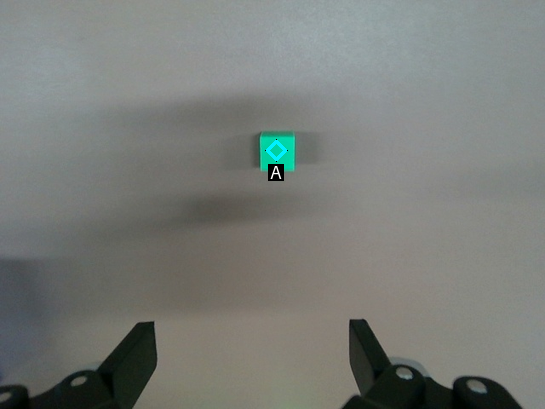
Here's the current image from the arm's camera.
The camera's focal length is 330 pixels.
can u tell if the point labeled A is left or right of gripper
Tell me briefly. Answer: Easy: right.
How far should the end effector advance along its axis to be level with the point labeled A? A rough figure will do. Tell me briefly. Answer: The point labeled A: 19 cm.
